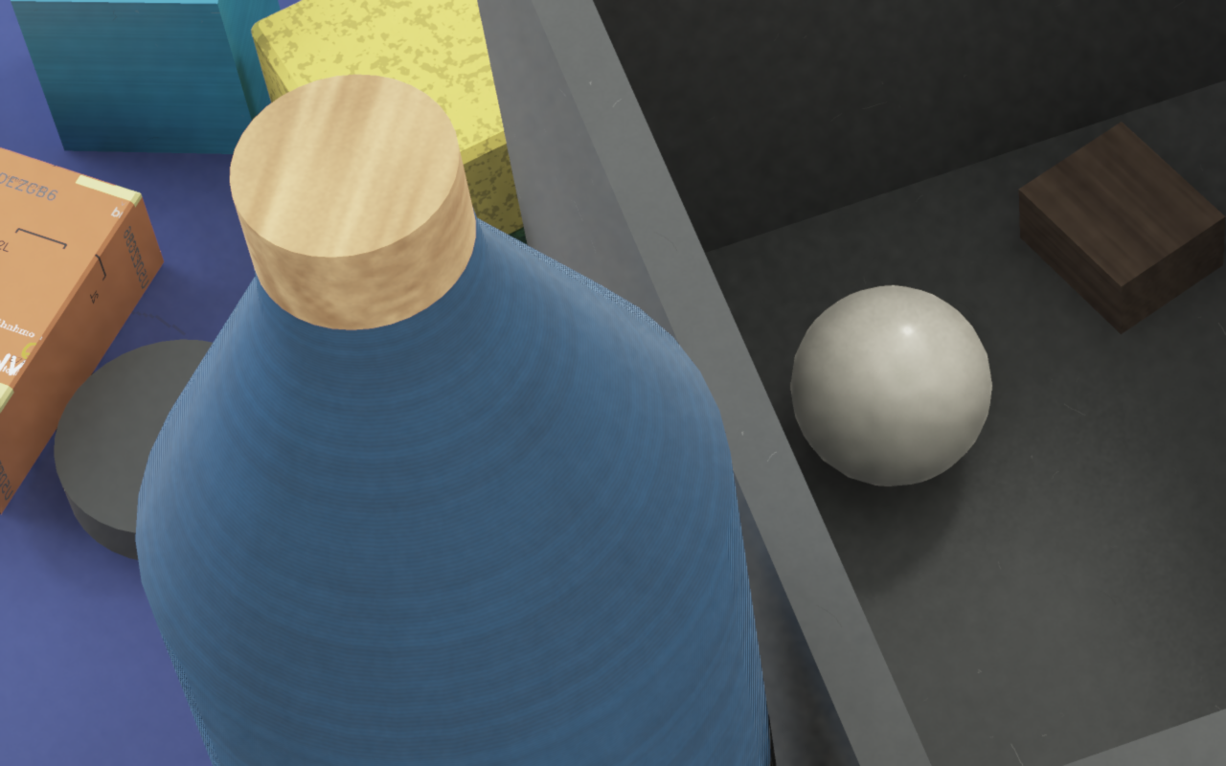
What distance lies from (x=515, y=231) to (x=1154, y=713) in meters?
0.19

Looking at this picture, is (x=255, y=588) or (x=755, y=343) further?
(x=755, y=343)

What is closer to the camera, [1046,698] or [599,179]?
[599,179]

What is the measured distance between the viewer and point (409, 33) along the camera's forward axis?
2.825ft

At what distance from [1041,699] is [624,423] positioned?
0.28 meters

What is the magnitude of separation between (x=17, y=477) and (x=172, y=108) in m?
0.10

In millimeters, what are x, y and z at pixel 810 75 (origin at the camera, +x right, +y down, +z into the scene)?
(43, -67, 824)

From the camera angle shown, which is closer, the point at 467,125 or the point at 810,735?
the point at 810,735

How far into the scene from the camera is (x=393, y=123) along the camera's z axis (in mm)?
492

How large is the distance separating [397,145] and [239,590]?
74 mm

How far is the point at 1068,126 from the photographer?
868 millimetres

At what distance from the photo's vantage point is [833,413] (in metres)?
0.79

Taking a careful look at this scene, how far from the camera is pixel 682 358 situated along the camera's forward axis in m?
0.56

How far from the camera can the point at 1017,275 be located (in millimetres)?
848

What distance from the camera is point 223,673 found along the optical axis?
53.5cm

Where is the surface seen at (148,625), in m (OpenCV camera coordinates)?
(-0.101, 0.053, 0.826)

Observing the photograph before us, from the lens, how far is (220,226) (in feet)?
2.91
